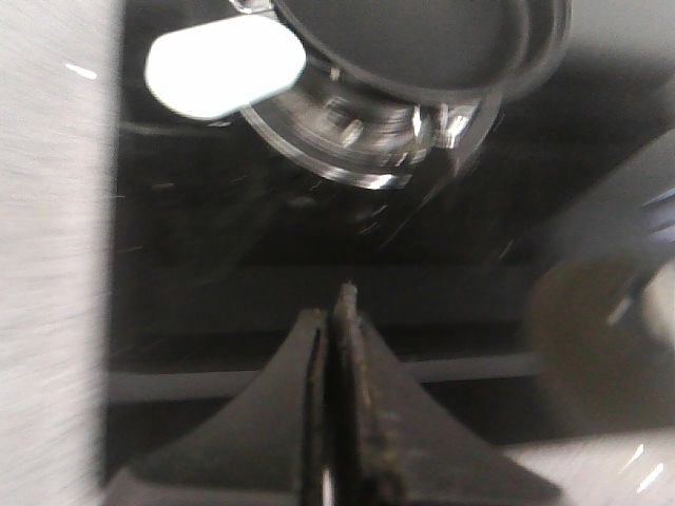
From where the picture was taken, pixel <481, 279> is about 296 millimeters away.
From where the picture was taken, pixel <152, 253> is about 282 millimeters away.
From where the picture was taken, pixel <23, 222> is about 283 millimeters away.
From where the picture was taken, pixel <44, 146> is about 302 millimeters away.
